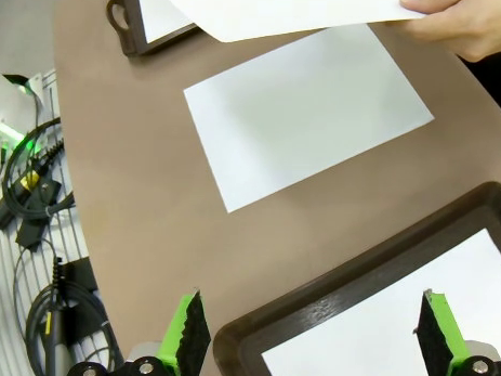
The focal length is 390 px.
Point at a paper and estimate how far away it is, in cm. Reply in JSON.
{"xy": [281, 117], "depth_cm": 51.8}
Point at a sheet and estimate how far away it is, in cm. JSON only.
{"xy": [354, 372], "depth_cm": 39.2}
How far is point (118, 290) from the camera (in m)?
0.451
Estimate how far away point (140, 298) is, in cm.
44.6
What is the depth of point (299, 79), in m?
0.538
